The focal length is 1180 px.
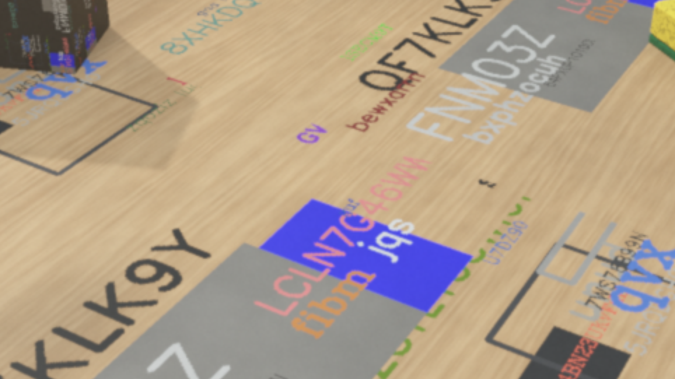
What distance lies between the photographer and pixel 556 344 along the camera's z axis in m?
0.509

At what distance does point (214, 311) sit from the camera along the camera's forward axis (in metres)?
0.527

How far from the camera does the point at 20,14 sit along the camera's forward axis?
68.2 cm

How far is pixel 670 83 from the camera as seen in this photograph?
2.287ft

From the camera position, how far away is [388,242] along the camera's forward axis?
22.36 inches

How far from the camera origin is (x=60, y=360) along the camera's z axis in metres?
0.501

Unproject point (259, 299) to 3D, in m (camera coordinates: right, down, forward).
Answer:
(-0.035, 0.049, 0.533)

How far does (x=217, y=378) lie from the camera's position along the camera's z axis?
49.2 cm

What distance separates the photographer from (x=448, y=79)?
0.699m

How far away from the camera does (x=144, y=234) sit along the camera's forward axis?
1.879 ft
